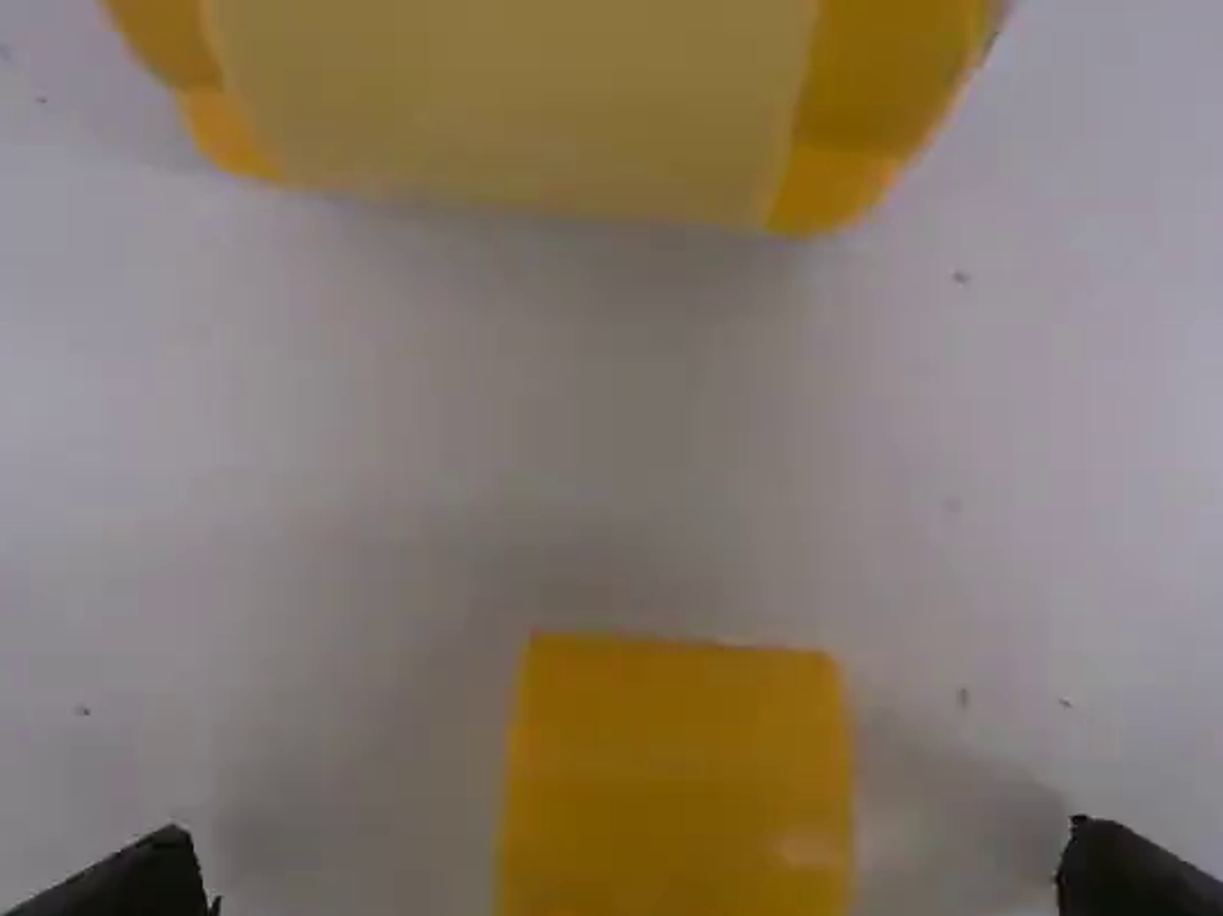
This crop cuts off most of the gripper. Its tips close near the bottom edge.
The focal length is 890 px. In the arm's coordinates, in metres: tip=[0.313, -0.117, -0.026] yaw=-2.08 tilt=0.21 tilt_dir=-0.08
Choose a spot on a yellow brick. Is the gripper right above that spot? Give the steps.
Yellow brick: pixel (679, 794)
Where the gripper would land: (636, 873)
Error right in the picture ≈ 0.004 m
Error up in the picture ≈ 0.019 m
Picture right, in the arm's axes = (cos(yaw), sin(yaw)) = (cos(-2.08), sin(-2.08)) = (-0.487, -0.873)
Picture up, in the arm's axes = (-sin(yaw), cos(yaw)) = (0.873, -0.487)
Move = error right × picture right + error up × picture up = 0.004 × (-0.487, -0.873) + 0.019 × (0.873, -0.487) = (0.015, -0.013) m
Goal = tip + move = (0.313, -0.117) + (0.015, -0.013) = (0.328, -0.130) m
Length of the move = √(0.015² + (-0.013)²) = 0.01985 m
Lined up (within 0.02 m)? 0.01985 < 0.02, so yes
